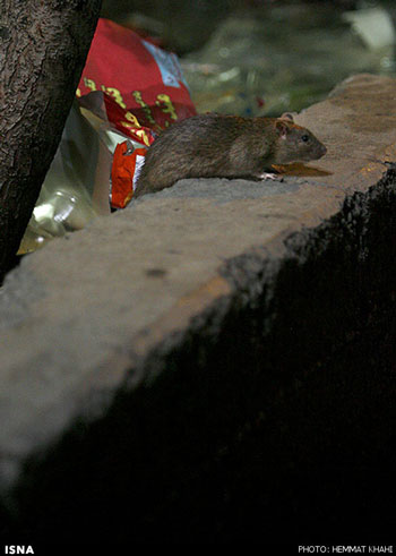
* **the spot at x=328, y=403 camera depth:** 932 mm.
* **the brown rat at x=224, y=148 camera depth:** 1082 mm.
* **the spot at x=281, y=471 camera depth:** 870 mm.
* **the spot at x=330, y=231 camera depth:** 892 mm.
* **the spot at x=370, y=179 camera depth:** 997 mm.
* **dist the brown rat at x=224, y=148 to the spot at x=330, y=231:** 233 mm.
